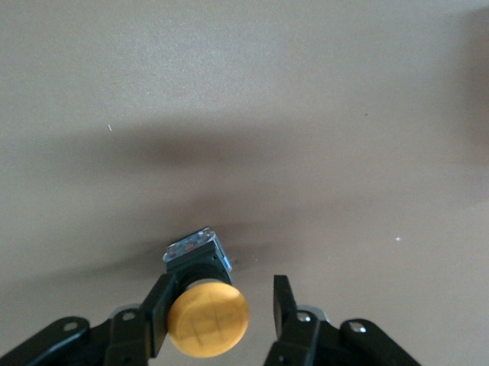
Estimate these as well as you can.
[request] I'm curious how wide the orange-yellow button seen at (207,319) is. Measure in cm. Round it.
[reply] 4 cm.
